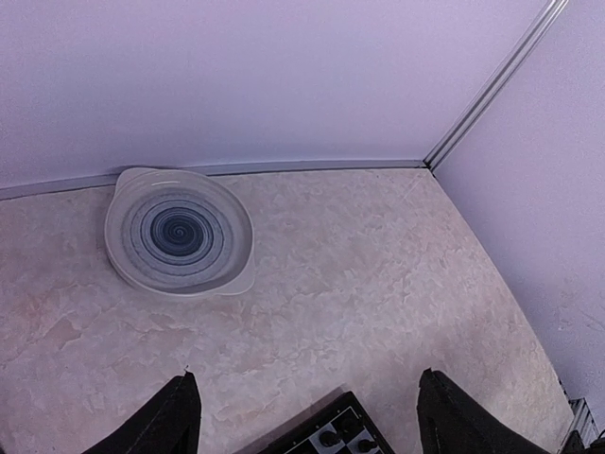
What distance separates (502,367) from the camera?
0.484m

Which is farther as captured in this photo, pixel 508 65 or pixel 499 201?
pixel 499 201

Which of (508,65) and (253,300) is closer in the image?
(253,300)

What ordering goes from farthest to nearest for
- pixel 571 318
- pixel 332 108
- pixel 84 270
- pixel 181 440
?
pixel 571 318, pixel 332 108, pixel 84 270, pixel 181 440

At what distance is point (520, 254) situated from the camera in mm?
676

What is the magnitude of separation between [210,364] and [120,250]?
16.4 centimetres

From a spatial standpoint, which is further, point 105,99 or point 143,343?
point 105,99

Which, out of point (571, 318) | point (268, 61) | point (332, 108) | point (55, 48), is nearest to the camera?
point (55, 48)

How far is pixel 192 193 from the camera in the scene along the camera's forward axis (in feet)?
1.421

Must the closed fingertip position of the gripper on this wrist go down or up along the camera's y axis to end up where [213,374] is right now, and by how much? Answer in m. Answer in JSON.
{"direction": "down", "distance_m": 0.102}

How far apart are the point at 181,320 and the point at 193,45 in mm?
312

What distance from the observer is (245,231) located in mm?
430

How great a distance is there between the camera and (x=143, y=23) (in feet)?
0.922

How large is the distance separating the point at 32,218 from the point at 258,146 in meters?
0.359

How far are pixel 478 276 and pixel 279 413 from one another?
488 mm

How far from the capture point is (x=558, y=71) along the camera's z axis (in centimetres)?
52.1

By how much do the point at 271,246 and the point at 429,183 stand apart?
18.38 inches

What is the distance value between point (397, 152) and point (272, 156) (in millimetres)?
331

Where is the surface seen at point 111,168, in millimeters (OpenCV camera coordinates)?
(-276, -84, 420)

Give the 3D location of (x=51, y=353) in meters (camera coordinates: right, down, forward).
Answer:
(-0.254, 0.126, 0.253)

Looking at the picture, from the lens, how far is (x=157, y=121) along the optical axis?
0.399m

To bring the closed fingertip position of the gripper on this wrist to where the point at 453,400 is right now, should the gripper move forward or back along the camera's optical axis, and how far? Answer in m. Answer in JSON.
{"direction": "back", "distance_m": 0.023}

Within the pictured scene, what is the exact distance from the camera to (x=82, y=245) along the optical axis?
33.6 centimetres

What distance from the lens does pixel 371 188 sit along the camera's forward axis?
62.9cm

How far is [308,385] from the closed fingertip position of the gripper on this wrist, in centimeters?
28.7

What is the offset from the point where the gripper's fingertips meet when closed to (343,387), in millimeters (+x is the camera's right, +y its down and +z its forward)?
(46, 139, 271)

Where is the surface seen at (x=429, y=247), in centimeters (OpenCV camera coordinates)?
(23.5, 3.7, 59.5)
